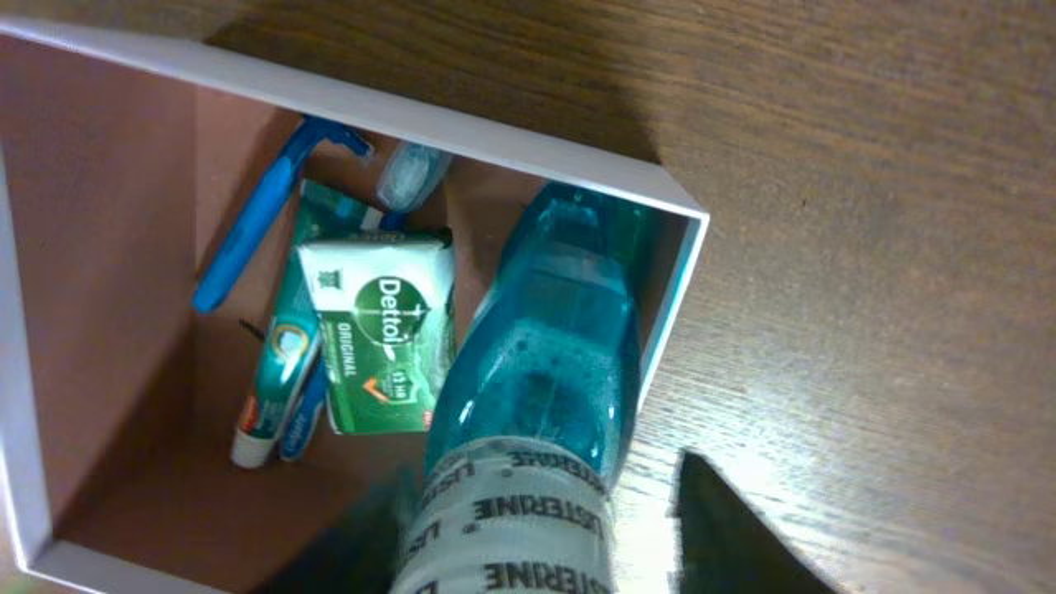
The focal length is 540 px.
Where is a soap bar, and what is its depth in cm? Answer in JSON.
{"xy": [380, 274], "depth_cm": 19.5}
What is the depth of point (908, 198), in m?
0.201
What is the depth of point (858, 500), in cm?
24.9
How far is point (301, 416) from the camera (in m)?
0.253
